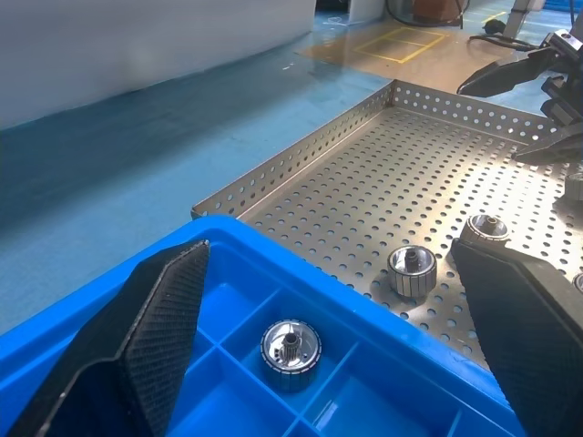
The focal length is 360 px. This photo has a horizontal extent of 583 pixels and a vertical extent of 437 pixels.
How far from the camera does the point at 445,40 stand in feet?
2.894

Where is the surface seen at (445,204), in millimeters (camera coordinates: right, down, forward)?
(158, -20, 365)

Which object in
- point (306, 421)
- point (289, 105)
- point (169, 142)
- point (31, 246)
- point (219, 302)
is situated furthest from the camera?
point (289, 105)

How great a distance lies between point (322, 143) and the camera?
1.438ft

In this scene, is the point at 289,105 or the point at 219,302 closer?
the point at 219,302

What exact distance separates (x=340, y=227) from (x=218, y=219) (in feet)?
0.426

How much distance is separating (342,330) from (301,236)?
0.431ft

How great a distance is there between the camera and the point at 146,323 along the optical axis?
6.5 cm

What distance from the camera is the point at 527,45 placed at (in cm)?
85.9

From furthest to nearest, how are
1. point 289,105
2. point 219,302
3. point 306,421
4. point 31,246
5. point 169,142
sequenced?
1. point 289,105
2. point 169,142
3. point 31,246
4. point 219,302
5. point 306,421

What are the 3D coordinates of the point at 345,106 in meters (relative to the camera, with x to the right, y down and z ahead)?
(0.085, -0.184, 0.557)

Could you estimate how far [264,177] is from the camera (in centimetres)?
36.6

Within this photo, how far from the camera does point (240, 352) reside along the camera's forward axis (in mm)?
211

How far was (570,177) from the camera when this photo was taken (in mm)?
368

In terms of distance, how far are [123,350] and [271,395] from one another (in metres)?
0.130

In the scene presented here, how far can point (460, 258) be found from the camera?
0.097 meters

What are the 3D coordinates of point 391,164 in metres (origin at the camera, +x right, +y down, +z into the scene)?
(0.119, -0.070, 0.424)

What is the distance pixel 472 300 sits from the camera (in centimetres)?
9.2

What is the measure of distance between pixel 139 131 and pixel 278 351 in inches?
15.17

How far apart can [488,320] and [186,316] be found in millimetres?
72

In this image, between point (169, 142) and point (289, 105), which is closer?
point (169, 142)

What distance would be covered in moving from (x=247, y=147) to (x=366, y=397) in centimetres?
33.0

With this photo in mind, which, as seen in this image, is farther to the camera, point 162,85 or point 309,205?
point 162,85
